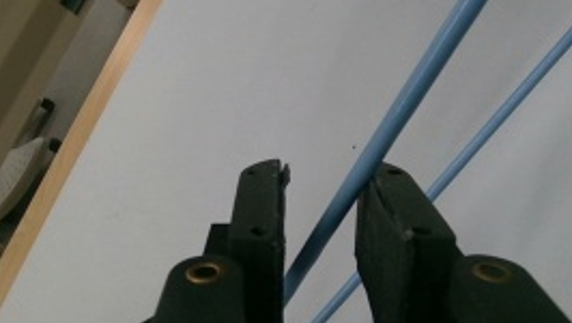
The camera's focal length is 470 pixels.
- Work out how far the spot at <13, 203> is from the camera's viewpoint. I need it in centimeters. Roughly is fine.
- 162 cm
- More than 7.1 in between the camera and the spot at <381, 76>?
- yep
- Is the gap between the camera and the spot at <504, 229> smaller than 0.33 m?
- yep
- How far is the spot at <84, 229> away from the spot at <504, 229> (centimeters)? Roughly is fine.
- 29 cm
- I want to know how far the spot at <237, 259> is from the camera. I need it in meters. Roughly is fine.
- 0.08 m
